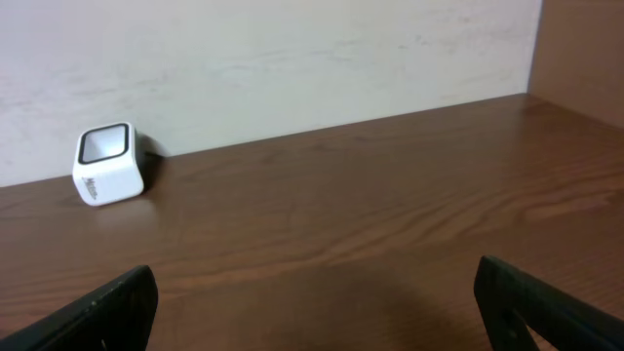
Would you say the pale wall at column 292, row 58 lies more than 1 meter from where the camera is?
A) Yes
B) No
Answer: B)
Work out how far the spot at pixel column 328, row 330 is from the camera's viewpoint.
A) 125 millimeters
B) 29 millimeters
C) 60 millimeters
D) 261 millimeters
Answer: D)
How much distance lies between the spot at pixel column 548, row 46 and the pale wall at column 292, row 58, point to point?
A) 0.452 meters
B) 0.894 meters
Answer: A)
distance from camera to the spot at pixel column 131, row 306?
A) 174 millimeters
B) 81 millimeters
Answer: B)
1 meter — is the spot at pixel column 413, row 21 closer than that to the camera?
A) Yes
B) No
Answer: A)
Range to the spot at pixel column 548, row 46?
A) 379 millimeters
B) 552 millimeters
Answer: B)
